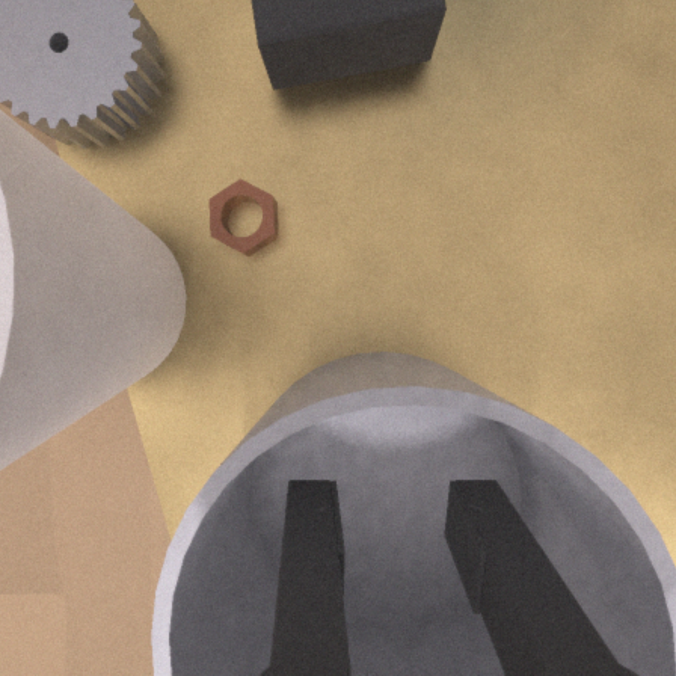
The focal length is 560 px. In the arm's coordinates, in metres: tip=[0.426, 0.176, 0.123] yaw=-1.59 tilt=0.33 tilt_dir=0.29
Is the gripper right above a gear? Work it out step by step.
Gear: pixel (94, 61)
Spot straight below the gripper: (376, 438)
Gap right in the image ≈ -0.080 m
Gap up in the image ≈ 0.109 m
Image right, in the arm's axes = (cos(yaw), sin(yaw)) = (cos(-1.59), sin(-1.59)) = (-0.019, -1.000)
Image up, in the arm's axes = (-sin(yaw), cos(yaw)) = (1.000, -0.019)
Move = gap right × image right + gap up × image up = -0.080 × (-0.019, -1.000) + 0.109 × (1.000, -0.019) = (0.111, 0.078) m
New position = tip + move = (0.426, 0.176) + (0.111, 0.078) = (0.537, 0.254) m
Distance to move = √(0.111² + 0.078²) = 0.136 m
Lined up (within 0.02 m)? 0.136 ≥ 0.02, so no
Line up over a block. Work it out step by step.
Block: pixel (343, 12)
Spot straight below the gripper: (376, 438)
Gap right in the image ≈ -0.010 m
Gap up in the image ≈ 0.114 m
Image right, in the arm's axes = (cos(yaw), sin(yaw)) = (cos(-1.59), sin(-1.59)) = (-0.019, -1.000)
Image up, in the arm's axes = (-sin(yaw), cos(yaw)) = (1.000, -0.019)
Move = gap right × image right + gap up × image up = -0.010 × (-0.019, -1.000) + 0.114 × (1.000, -0.019) = (0.114, 0.008) m
New position = tip + move = (0.426, 0.176) + (0.114, 0.008) = (0.540, 0.184) m
Distance to move = √(0.114² + 0.008²) = 0.114 m
Lined up before the move (within 0.02 m)? 0.114 ≥ 0.02, so no
